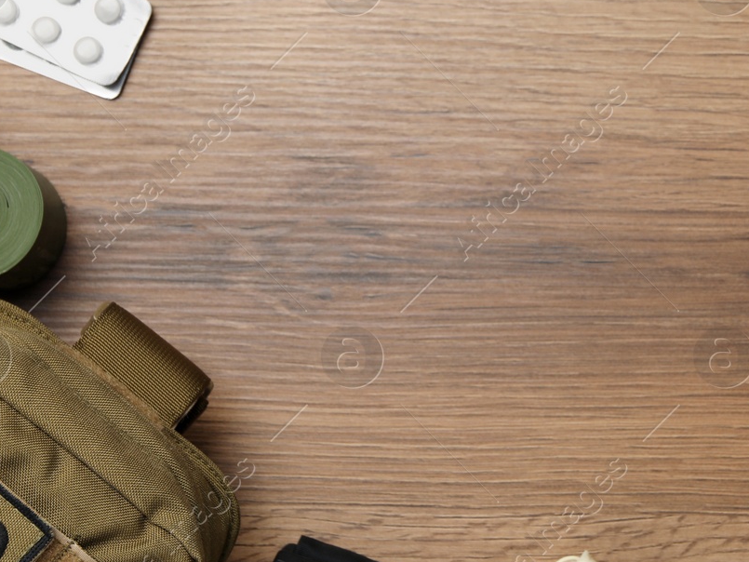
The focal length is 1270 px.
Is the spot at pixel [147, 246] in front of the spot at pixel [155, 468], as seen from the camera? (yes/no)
no
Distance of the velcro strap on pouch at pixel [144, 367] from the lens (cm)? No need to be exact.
approximately 46 centimeters
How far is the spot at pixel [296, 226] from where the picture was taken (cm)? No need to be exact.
approximately 52 centimeters
